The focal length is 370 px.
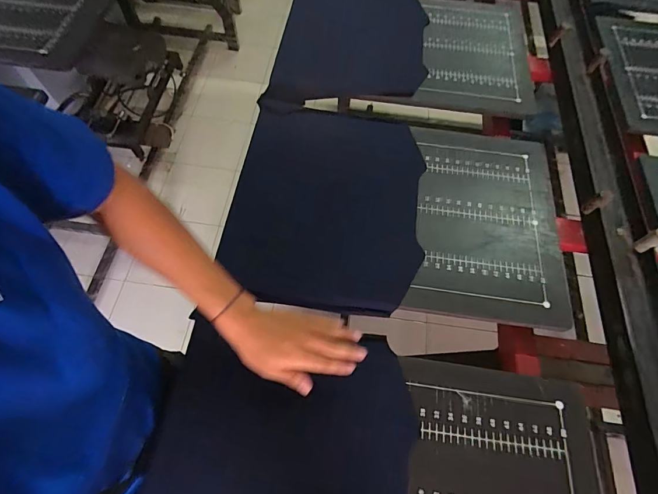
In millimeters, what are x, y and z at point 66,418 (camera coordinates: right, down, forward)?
(-244, 159, 343)

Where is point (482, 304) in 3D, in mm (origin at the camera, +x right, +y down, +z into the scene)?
(254, 96, 617)

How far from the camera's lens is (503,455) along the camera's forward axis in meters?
0.52

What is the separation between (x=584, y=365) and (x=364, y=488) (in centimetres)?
48.1

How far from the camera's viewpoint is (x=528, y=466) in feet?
1.67

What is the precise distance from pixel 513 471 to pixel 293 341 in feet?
1.16

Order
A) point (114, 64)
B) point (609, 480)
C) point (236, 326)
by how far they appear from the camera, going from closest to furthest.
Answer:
1. point (236, 326)
2. point (609, 480)
3. point (114, 64)

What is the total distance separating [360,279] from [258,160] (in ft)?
0.94

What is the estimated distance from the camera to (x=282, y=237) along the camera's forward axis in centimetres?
63.4

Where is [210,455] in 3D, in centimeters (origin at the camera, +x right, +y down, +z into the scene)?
(-16.7, 29.3, 52.2)

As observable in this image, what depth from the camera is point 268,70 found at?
259.5 cm

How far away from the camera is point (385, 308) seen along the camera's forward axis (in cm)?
61.6

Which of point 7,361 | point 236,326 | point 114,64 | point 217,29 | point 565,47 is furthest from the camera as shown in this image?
point 217,29

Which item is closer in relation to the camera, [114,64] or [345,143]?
[345,143]

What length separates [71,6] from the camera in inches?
40.04

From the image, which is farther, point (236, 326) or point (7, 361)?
point (236, 326)

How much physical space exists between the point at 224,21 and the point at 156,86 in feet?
2.87

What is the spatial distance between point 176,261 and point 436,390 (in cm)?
40.9

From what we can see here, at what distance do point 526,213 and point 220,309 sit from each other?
1.917ft

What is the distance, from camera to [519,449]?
1.704 ft

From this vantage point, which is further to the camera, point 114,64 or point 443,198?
point 114,64

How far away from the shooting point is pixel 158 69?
1828 mm

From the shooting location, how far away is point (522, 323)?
2.009 ft
